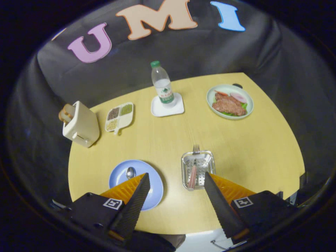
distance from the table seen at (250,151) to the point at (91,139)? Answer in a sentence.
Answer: The point at (91,139) lies at a distance from the table seen at (250,151) of about 65.5 centimetres.
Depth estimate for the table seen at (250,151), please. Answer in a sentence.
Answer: The z-distance from the camera to the table seen at (250,151) is 30.1 centimetres.
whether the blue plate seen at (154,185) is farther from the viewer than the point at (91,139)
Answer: No
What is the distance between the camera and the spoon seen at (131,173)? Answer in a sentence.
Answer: From the lens, the spoon seen at (131,173) is about 34.9 centimetres away.
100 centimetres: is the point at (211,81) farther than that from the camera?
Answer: No
